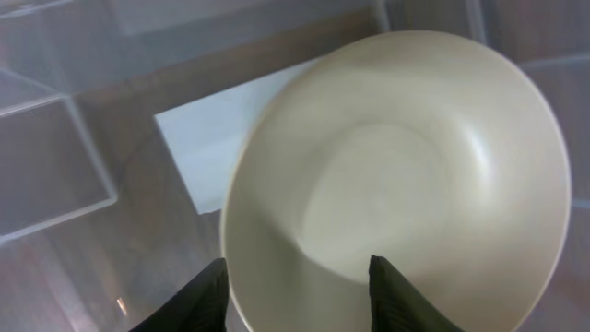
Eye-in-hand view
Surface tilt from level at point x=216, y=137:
1°
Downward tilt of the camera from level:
76°
